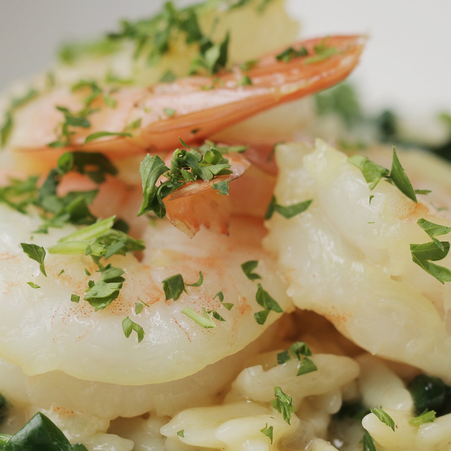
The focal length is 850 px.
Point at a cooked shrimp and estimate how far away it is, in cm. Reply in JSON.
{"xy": [183, 103], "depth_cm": 9.7}
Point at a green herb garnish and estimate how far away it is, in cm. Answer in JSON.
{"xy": [383, 173], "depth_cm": 9.2}
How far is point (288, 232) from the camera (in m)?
0.097
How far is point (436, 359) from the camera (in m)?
0.093
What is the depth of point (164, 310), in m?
0.090
